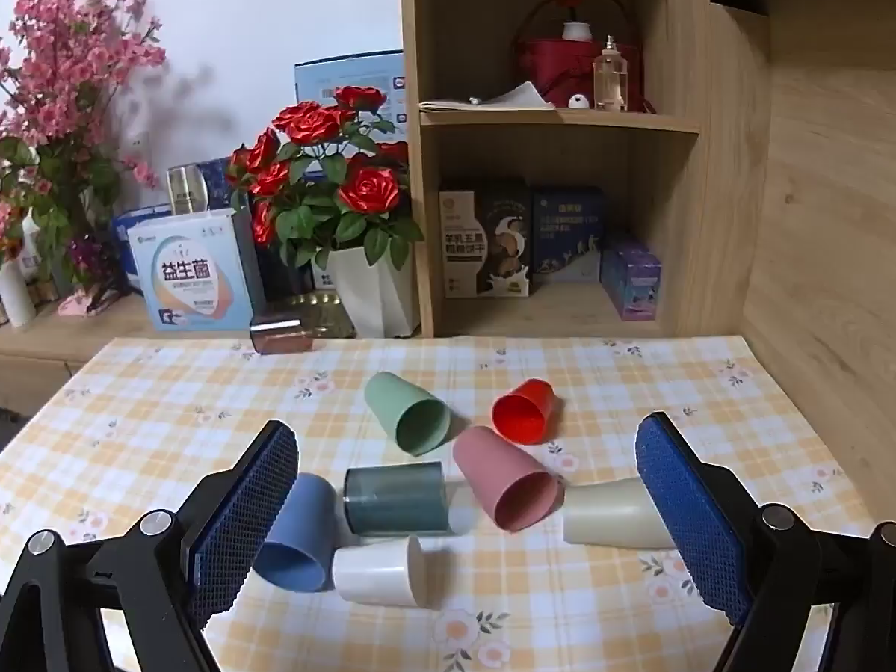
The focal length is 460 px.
**Question:** In a mirror-image copy of the picture, is the white cup located at (385, 572) farther left than the beige cup located at (604, 514)?
**Answer:** no

**Question:** If a sideways scanning beam hits the white cup located at (385, 572) after the beige cup located at (604, 514), is it travelling toward the left or right?
**Answer:** left

